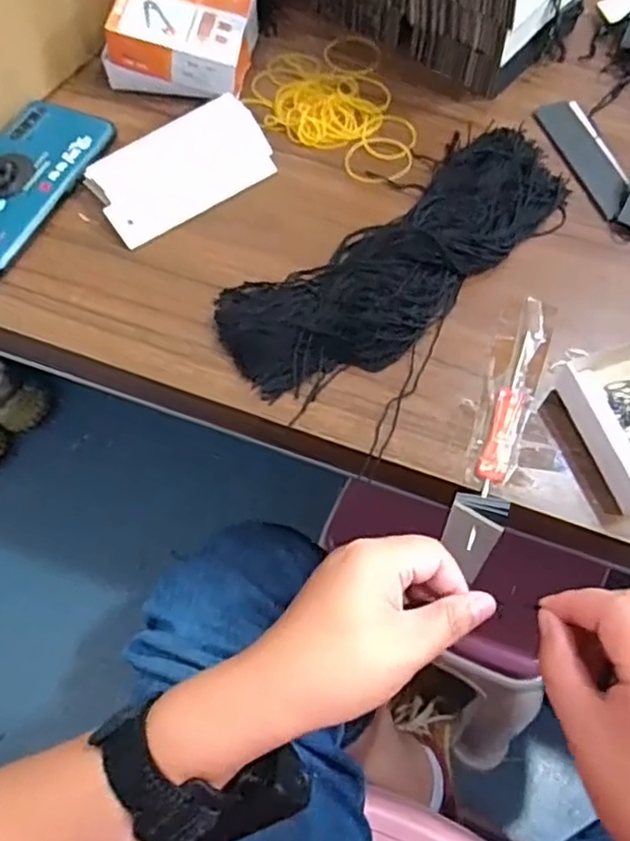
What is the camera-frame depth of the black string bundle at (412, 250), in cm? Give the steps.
Edge pixels: (238, 372), (555, 174)
True size parallel to the image plane ~ 25.9 cm
Apparent size = sqrt((555 - 238)**2 + (372 - 174)**2) = 374 px
Focal length ~ 660 px
Depth = focal length * true size / apparent size = 660 * 25.9 / 374 = 45.7 cm
